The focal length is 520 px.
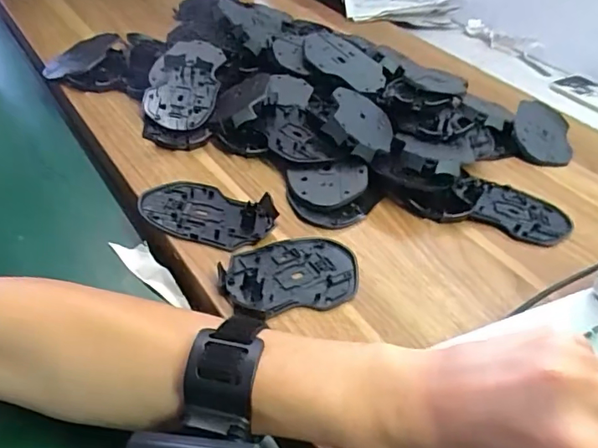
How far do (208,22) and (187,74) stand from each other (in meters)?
0.164

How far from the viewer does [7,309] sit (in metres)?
0.268

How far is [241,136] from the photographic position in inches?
20.50

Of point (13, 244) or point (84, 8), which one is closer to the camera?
point (13, 244)

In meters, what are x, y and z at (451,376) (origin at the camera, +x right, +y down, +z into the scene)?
(0.066, 0.067, 0.239)

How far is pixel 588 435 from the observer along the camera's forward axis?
0.609ft

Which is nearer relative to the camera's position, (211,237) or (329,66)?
(211,237)

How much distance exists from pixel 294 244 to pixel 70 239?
0.633 ft

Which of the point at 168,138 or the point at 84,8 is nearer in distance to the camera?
the point at 168,138

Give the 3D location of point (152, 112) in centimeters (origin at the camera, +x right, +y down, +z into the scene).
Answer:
(-15.5, -11.8, 53.7)

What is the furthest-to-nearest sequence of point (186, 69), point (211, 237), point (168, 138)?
1. point (186, 69)
2. point (168, 138)
3. point (211, 237)

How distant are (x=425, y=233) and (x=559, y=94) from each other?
589mm

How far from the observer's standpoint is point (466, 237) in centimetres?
49.6

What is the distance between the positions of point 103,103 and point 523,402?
493 millimetres

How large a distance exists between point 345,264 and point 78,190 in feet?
0.840

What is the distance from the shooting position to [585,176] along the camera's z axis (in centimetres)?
63.1

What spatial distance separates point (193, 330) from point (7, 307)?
0.105 m

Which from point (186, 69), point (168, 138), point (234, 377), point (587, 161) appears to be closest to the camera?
point (234, 377)

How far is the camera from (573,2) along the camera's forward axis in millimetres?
1315

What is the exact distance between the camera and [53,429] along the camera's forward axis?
310mm

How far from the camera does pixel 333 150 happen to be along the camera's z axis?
511mm

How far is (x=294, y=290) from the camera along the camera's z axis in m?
0.394

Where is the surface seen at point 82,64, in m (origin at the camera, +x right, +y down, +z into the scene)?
(-0.247, -0.183, 0.569)
